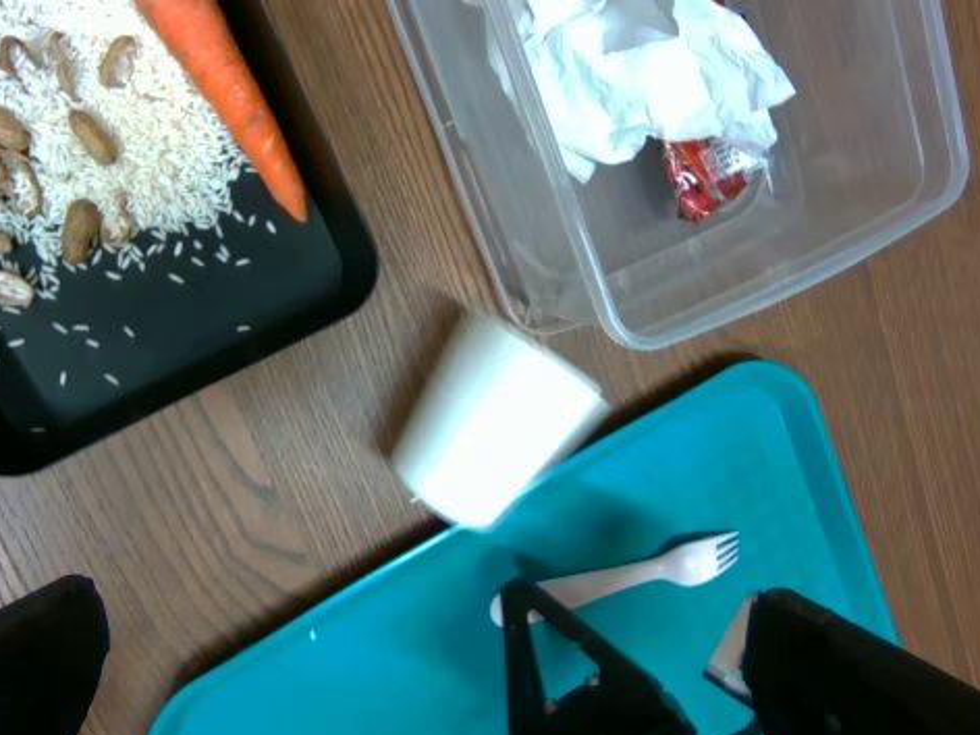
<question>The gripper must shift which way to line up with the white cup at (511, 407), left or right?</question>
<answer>right</answer>
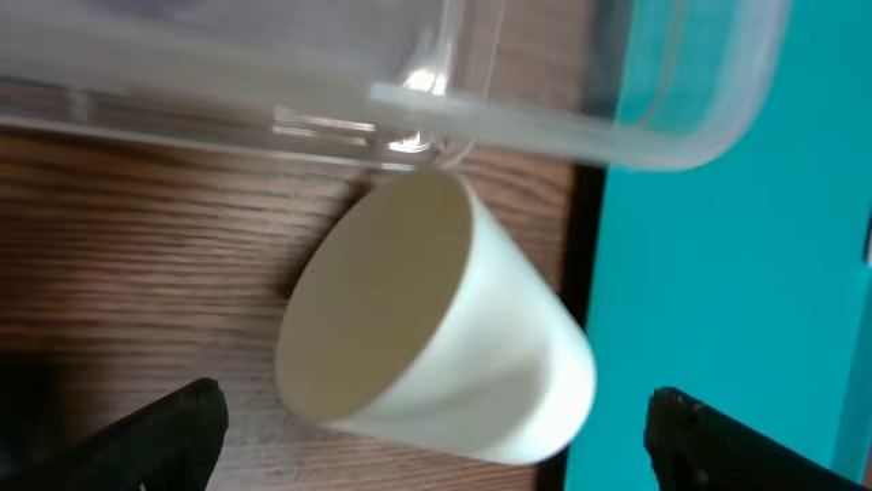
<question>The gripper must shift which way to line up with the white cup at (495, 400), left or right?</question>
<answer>right</answer>
